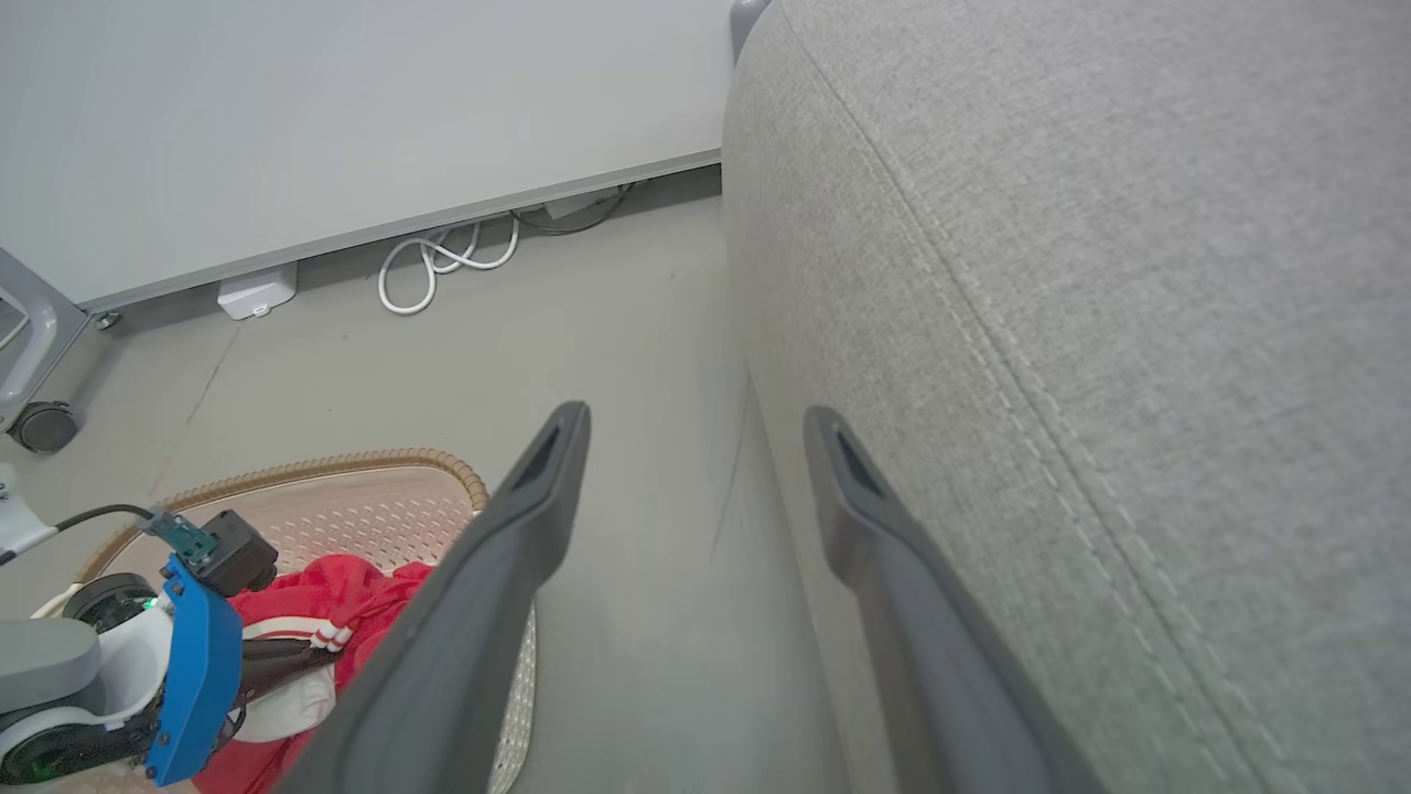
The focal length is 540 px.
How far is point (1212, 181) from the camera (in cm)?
12.2
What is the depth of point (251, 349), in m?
0.684
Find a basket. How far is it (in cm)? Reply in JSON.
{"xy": [332, 497], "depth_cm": 37.8}
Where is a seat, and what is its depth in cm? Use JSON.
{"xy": [1102, 332], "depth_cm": 11.6}
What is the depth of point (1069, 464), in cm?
11.0
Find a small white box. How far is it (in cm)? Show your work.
Position in the image: (256, 297)
Edges: (219, 304), (296, 282)
Span in the image = √((296 − 219)² + (304 − 282)²) = 80 px
Real span ≈ 10.2 cm
Depth = focal length × real span ÷ span in the image = 540 × 10.2 ÷ 80 = 68.8 cm
